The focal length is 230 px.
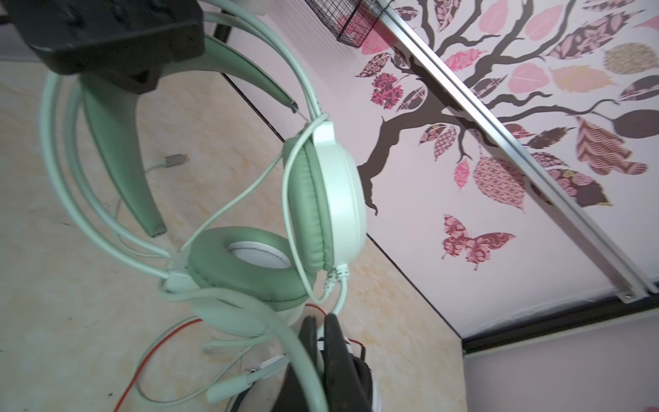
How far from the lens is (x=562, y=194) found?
19.68 inches

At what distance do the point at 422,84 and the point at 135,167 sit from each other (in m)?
0.610

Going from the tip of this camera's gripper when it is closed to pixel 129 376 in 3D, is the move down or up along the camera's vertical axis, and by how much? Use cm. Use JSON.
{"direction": "down", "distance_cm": 14.5}

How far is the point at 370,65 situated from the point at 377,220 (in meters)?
0.426

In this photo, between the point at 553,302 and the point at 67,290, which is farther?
the point at 553,302

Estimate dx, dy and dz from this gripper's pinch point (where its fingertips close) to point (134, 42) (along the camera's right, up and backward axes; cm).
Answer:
(-8.0, 11.3, -0.6)

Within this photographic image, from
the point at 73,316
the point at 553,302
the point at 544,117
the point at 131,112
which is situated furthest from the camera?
the point at 553,302

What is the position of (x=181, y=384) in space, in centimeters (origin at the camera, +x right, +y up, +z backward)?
(-17.2, -22.1, -28.8)

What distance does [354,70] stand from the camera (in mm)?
624

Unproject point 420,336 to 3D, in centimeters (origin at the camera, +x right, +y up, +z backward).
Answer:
(26.8, -35.0, -61.1)

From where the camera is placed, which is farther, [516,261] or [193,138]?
[516,261]

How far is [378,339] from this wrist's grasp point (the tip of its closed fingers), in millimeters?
511

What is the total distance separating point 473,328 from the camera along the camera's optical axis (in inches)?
29.41

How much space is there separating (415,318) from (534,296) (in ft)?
1.116

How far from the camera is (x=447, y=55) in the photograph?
528 mm

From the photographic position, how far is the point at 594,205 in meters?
0.513

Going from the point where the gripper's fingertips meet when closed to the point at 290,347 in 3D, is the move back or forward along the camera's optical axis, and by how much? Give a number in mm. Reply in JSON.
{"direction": "back", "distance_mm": 22}

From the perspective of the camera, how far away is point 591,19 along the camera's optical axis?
0.420 meters

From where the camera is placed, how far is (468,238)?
0.664 meters

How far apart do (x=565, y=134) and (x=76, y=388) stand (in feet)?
2.865

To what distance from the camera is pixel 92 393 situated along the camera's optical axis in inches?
9.59

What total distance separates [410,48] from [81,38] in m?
0.580

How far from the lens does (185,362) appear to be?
30.1 cm

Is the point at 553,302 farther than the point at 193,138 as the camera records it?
Yes

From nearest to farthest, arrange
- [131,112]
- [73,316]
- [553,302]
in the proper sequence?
[131,112] → [73,316] → [553,302]

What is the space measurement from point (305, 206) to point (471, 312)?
0.837 meters

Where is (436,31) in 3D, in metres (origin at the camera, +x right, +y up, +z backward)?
(0.264, 0.347, -0.520)
